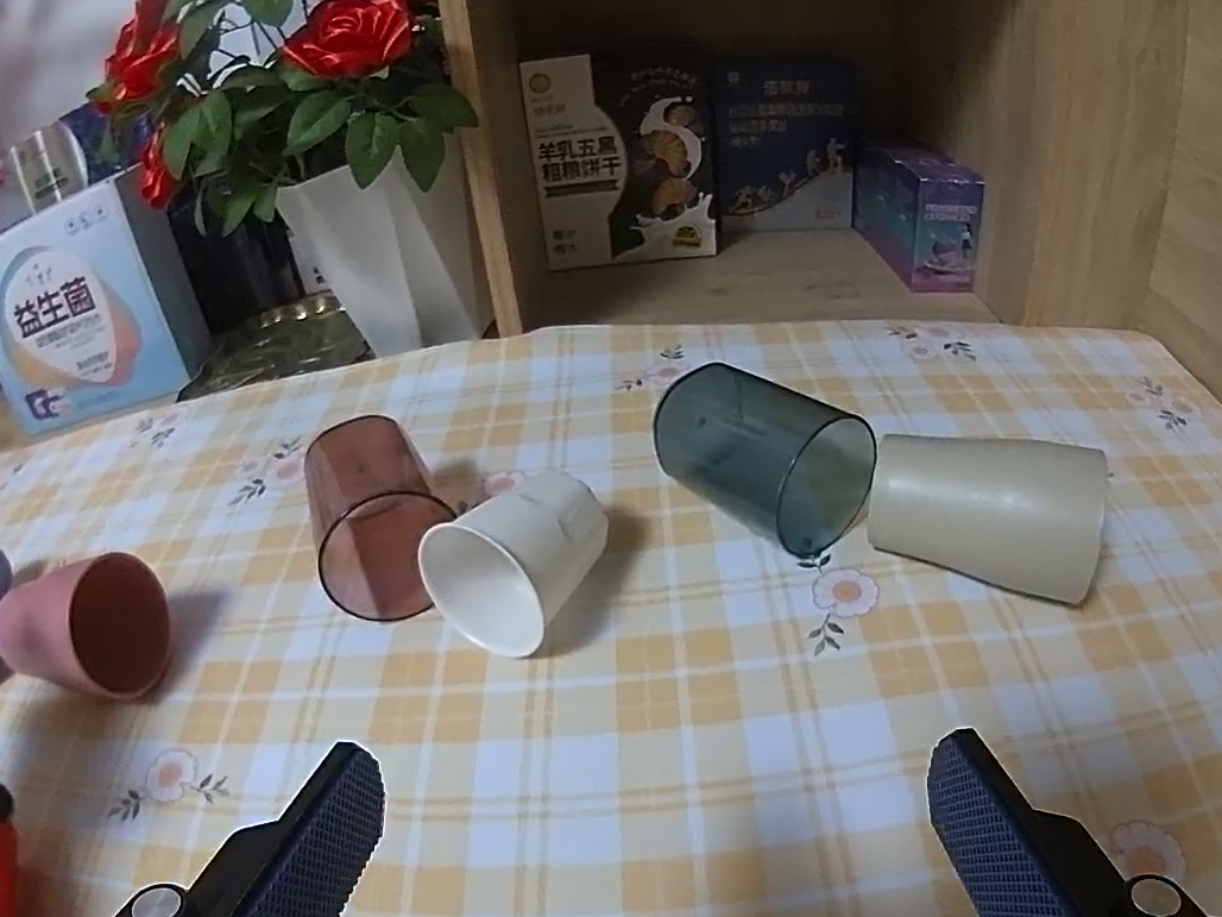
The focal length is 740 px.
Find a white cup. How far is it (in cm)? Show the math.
Position in the image: (498, 590)
Endpoints: (443, 613), (608, 525)
Size in the image = √((608 - 443)² + (613 - 525)²) = 187 px
Real size ≈ 8.3 cm
Distance = focal length · real size / size in the image = 740 · 8.3 / 187 = 32.8 cm
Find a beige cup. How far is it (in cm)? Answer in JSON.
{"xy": [994, 510], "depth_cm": 28.7}
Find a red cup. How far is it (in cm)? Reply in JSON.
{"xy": [366, 483], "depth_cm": 30.4}
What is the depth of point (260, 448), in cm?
46.2
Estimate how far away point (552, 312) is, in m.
0.626
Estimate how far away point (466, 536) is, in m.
0.297
